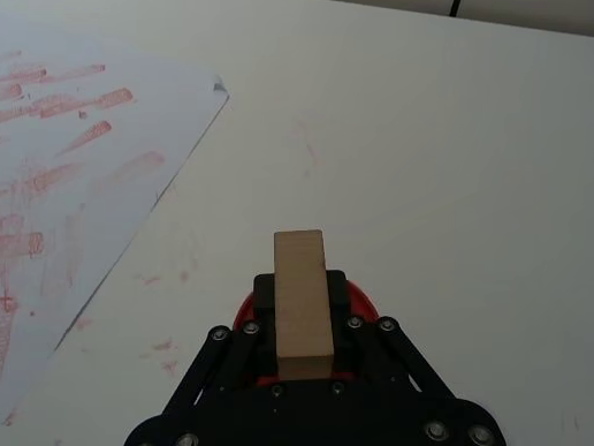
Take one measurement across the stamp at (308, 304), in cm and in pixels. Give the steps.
True span ≈ 1.7 cm
Endpoints: (275, 306), (328, 303)
Span in pixels = √((328 − 275)² + (306 − 303)²) = 53 px
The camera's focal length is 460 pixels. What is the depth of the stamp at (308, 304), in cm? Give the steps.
Distance = focal length × true span / span in pixels = 460 × 1.7 / 53 = 14.8 cm
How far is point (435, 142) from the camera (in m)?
0.261
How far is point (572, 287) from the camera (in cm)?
20.8
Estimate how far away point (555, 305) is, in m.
0.203
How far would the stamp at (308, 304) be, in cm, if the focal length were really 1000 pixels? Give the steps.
Distance = focal length × true span / span in pixels = 1000 × 1.7 / 53 = 32.1 cm
